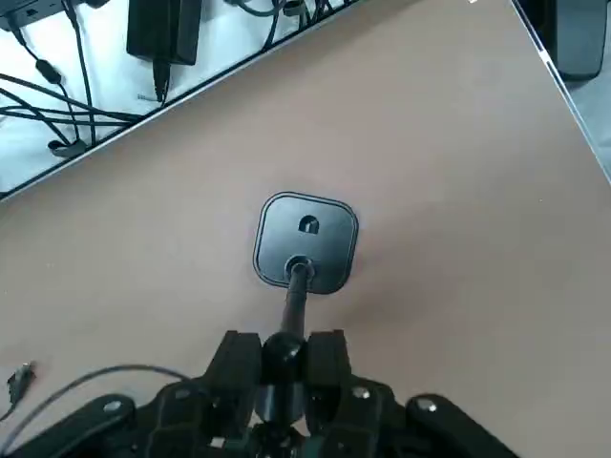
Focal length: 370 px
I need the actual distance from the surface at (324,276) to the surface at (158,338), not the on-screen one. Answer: 23.4cm.
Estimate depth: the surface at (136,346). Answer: 48.3cm.
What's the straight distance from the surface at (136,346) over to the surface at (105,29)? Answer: 42.5cm.
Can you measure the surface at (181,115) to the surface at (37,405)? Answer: 42.5cm.
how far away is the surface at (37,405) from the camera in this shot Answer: 48.1cm.
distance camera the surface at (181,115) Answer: 48.4cm.
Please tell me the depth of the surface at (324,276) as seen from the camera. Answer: 47.0cm.
